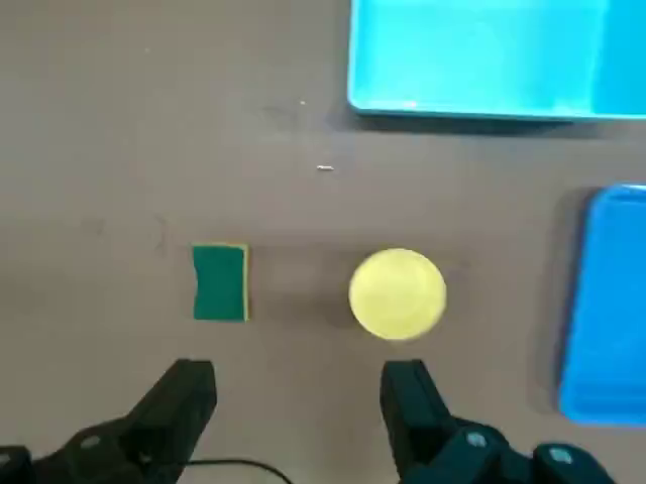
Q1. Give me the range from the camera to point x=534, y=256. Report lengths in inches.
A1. Approx. 20.8in.

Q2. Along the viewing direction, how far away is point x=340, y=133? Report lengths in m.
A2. Approx. 0.501m.

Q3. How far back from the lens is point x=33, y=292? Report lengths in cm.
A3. Approx. 54.3cm.

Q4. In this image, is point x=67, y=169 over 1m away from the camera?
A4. No.

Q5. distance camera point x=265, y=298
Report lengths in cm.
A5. Approx. 54.2cm.

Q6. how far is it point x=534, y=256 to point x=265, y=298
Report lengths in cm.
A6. Approx. 37.2cm.

